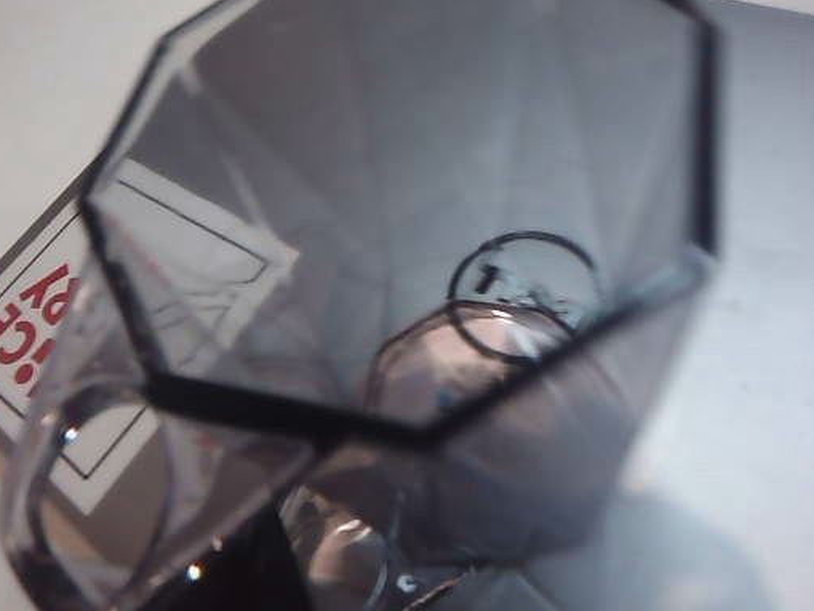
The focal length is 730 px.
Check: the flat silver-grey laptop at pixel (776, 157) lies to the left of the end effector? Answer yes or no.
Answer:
No.
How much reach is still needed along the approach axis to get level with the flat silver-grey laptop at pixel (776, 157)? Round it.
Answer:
About 11 centimetres.
